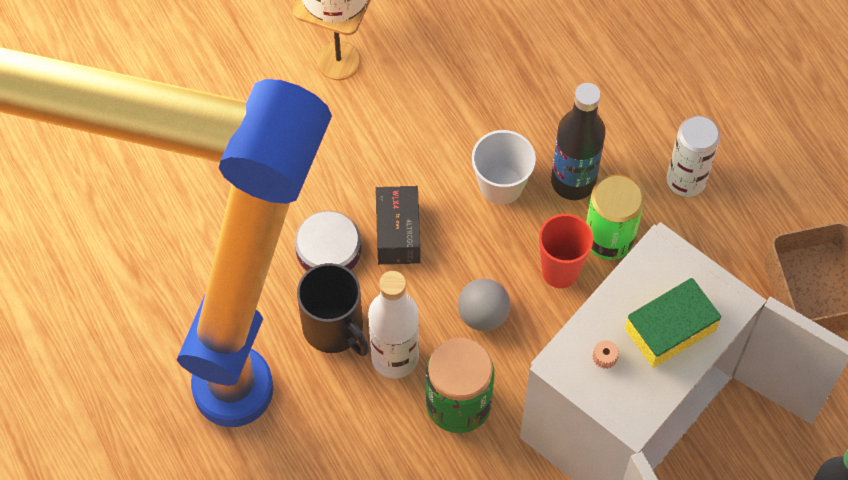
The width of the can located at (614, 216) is 0.06 m.
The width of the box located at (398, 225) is 0.05 m.
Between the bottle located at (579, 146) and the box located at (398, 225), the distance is 0.25 m.
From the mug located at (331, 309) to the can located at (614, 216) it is 0.38 m.
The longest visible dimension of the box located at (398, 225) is 0.10 m.
